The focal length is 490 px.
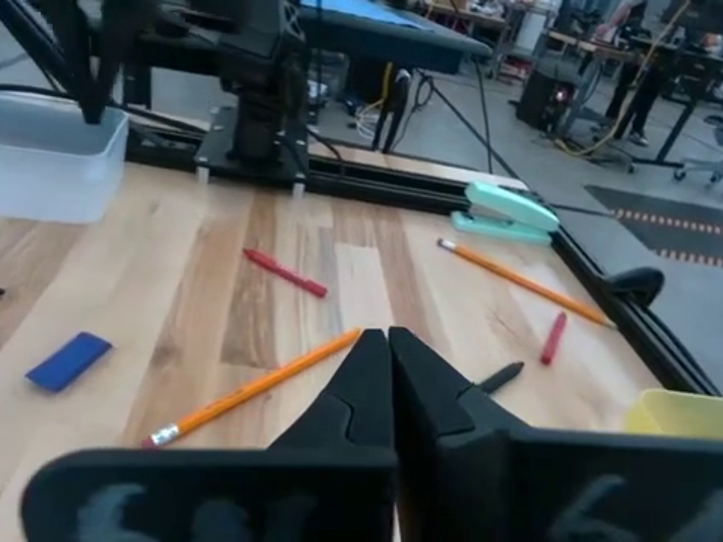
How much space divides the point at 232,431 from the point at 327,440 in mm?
243

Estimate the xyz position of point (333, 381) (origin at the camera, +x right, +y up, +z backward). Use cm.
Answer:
(-0.5, -1.8, -7.8)

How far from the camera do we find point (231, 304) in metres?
0.373

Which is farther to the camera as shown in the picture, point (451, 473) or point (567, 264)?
point (567, 264)

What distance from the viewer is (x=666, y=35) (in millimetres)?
3484

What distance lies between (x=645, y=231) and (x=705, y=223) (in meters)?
0.714

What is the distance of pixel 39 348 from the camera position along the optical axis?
0.956 ft

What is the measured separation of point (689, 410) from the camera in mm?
310

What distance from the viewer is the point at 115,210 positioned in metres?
0.440

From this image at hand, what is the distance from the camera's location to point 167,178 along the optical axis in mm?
517

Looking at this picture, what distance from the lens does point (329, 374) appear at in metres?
0.339

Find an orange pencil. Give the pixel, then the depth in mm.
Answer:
[259, 390], 308 mm

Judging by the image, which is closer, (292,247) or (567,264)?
(292,247)

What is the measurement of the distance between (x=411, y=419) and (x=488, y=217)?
54.2 centimetres

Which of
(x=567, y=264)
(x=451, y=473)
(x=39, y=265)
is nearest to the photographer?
(x=451, y=473)

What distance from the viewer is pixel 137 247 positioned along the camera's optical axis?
0.404 metres

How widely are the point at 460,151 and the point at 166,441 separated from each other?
3412 millimetres

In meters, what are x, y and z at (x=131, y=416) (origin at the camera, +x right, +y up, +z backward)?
(-0.132, -0.084, -0.270)
